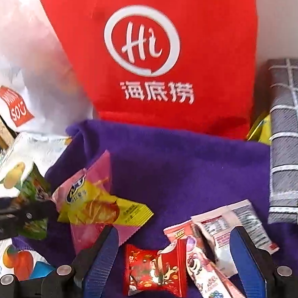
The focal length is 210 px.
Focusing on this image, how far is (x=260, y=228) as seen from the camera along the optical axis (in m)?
0.173

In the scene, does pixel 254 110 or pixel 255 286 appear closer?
pixel 255 286

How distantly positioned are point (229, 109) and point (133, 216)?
0.158 metres

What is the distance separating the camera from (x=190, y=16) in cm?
15.4

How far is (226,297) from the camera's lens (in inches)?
5.03

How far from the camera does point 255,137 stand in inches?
9.35

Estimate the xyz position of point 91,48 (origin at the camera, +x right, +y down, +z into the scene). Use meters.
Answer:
(-0.070, -0.121, 0.222)

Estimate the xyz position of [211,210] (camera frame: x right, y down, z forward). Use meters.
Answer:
(0.067, 0.066, 0.210)

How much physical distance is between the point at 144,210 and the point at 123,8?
0.684 ft

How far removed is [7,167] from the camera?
39.0 cm

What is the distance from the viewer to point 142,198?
0.250m

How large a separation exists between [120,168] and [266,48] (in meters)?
0.273

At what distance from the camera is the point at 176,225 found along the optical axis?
0.213 meters

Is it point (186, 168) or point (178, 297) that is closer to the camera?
point (178, 297)

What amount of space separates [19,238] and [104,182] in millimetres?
151

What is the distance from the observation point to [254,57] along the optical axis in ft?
0.538
